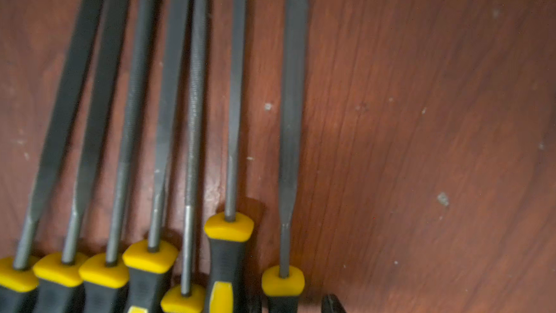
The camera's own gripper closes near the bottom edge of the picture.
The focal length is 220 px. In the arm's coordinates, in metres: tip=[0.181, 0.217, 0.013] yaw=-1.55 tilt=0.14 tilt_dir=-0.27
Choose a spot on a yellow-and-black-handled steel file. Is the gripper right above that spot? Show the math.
Yellow-and-black-handled steel file: at (283, 281)
Where the gripper would land: (296, 310)
Error right in the picture ≈ -0.006 m
Error up in the picture ≈ 0.018 m
Picture right, in the arm's axes = (cos(yaw), sin(yaw)) = (cos(-1.55), sin(-1.55)) = (0.021, -1.000)
Picture up, in the arm's axes = (-sin(yaw), cos(yaw)) = (1.000, 0.021)
Move = error right · picture right + error up · picture up = -0.006 · (0.021, -1.000) + 0.018 · (1.000, 0.021) = (0.018, 0.006) m
New position = tip + move = (0.181, 0.217) + (0.018, 0.006) = (0.199, 0.223) m
Length of the move = √(0.018² + 0.006²) = 0.019 m
Lined up (within 0.02 m)? 0.019 < 0.02, so yes
